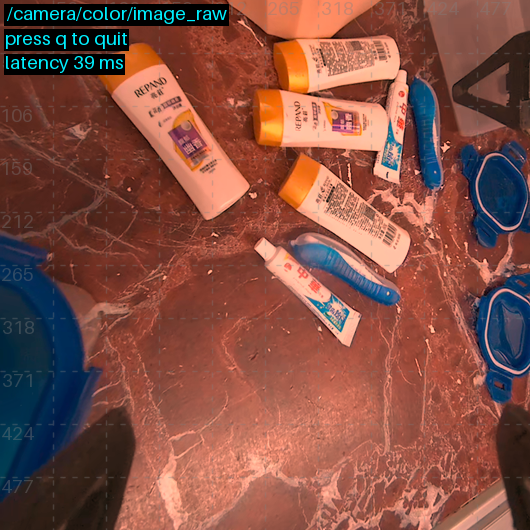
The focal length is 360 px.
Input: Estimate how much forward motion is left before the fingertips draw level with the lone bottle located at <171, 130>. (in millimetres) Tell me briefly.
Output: 182 mm in the pointing direction.
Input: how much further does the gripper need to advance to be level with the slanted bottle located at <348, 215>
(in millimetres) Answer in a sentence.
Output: The slanted bottle located at <348, 215> is 202 mm ahead.
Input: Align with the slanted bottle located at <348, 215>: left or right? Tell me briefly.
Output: Easy: right.
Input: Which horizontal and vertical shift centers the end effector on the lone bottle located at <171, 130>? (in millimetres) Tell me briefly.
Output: 94 mm left and 28 mm up, then it's aligned.
